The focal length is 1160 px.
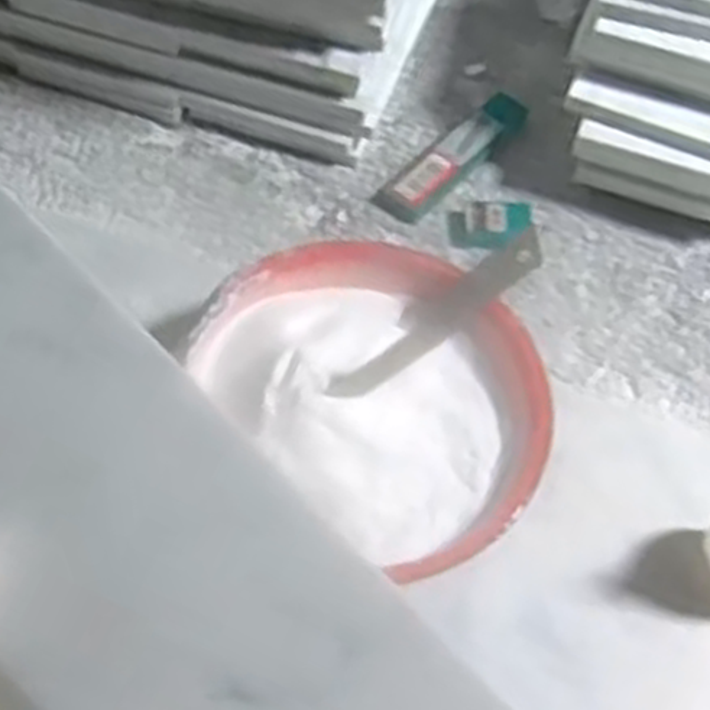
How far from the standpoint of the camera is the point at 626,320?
24.37 inches

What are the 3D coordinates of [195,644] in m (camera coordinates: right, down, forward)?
(-0.046, 0.084, 0.331)

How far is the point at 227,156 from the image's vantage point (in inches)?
26.07

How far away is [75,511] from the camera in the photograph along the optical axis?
1.123ft

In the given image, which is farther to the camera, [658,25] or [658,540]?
[658,25]

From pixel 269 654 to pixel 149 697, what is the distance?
3.8 centimetres

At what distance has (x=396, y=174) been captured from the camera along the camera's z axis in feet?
2.160

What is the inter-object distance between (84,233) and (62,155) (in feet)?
0.271

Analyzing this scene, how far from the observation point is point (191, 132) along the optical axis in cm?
66.9

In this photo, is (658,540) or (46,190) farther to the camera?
(46,190)

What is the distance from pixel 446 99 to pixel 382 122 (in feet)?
0.135

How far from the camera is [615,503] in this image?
0.545m

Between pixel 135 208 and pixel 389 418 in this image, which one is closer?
pixel 389 418

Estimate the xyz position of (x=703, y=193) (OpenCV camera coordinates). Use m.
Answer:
(0.179, -0.082, 0.635)

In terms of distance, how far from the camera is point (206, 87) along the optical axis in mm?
650

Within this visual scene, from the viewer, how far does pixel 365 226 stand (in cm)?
64.2

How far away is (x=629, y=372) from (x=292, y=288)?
0.588 ft

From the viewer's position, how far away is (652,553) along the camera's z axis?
1.765 feet

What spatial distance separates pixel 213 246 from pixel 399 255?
12.1 cm

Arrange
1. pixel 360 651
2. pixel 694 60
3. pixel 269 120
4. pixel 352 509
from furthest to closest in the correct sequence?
pixel 269 120
pixel 694 60
pixel 352 509
pixel 360 651

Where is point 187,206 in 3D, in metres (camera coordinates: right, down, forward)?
(-0.093, -0.082, 0.644)

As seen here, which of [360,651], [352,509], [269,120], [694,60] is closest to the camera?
[360,651]

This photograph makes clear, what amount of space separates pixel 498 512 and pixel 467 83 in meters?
0.295
